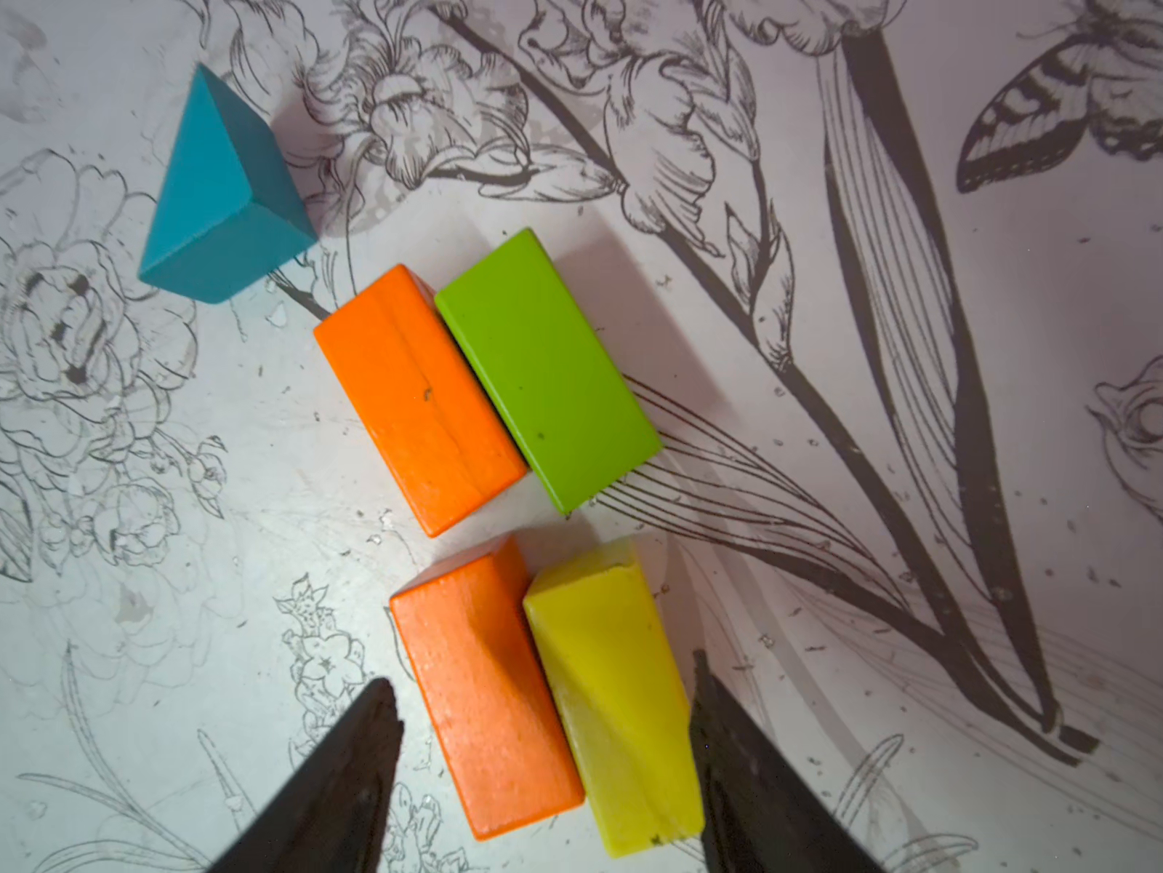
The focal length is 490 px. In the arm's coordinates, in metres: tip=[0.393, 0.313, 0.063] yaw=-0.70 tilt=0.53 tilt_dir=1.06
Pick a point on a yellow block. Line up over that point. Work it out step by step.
Yellow block: pixel (589, 604)
Spot straight below the gripper: (555, 652)
Offset right in the image ≈ 0.008 m
Offset up in the image ≈ 0.012 m
Image right, in the arm's axes = (cos(yaw), sin(yaw)) = (cos(-0.70), sin(-0.70)) = (0.765, -0.644)
Image up, in the arm's axes = (-sin(yaw), cos(yaw)) = (0.644, 0.765)
Move = offset right × image right + offset up × image up = 0.008 × (0.765, -0.644) + 0.012 × (0.644, 0.765) = (0.014, 0.004) m
Target = tip + move = (0.393, 0.313) + (0.014, 0.004) = (0.407, 0.317) m
Length of the move = √(0.014² + 0.004²) = 0.015 m
Lined up before moving (within 0.02 m)? 0.015 < 0.02, so yes
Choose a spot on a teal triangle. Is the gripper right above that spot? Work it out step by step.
Teal triangle: pixel (230, 222)
Spot straight below the gripper: (555, 652)
Offset right in the image ≈ -0.088 m
Offset up in the image ≈ 0.105 m
Image right, in the arm's axes = (cos(yaw), sin(yaw)) = (cos(-0.70), sin(-0.70)) = (0.765, -0.644)
Image up, in the arm's axes = (-sin(yaw), cos(yaw)) = (0.644, 0.765)
Move = offset right × image right + offset up × image up = -0.088 × (0.765, -0.644) + 0.105 × (0.644, 0.765) = (0.000, 0.137) m
Target = tip + move = (0.393, 0.313) + (0.000, 0.137) = (0.393, 0.450) m
Length of the move = √(0.000² + 0.137²) = 0.137 m
Lined up (within 0.02 m)? 0.137 ≥ 0.02, so no
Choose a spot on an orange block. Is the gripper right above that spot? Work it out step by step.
Orange block: pixel (453, 459)
Spot straight below the gripper: (555, 652)
Offset right in the image ≈ -0.025 m
Offset up in the image ≈ 0.045 m
Image right, in the arm's axes = (cos(yaw), sin(yaw)) = (cos(-0.70), sin(-0.70)) = (0.765, -0.644)
Image up, in the arm's axes = (-sin(yaw), cos(yaw)) = (0.644, 0.765)
Move = offset right × image right + offset up × image up = -0.025 × (0.765, -0.644) + 0.045 × (0.644, 0.765) = (0.010, 0.051) m
Target = tip + move = (0.393, 0.313) + (0.010, 0.051) = (0.403, 0.364) m
Length of the move = √(0.010² + 0.051²) = 0.052 m
Lined up (within 0.02 m)? 0.052 ≥ 0.02, so no
